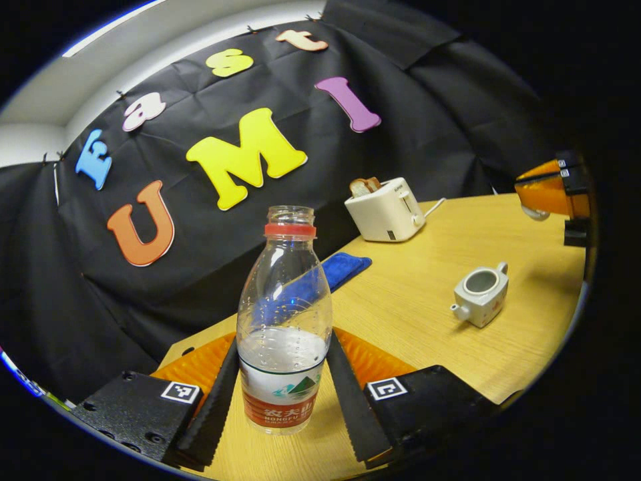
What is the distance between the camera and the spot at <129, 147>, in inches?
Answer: Somewhere near 18.7 in.
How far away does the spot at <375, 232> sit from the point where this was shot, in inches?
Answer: Roughly 22.3 in from the viewpoint.
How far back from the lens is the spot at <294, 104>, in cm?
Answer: Around 56.7 cm.
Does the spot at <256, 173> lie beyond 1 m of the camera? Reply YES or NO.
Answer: NO.
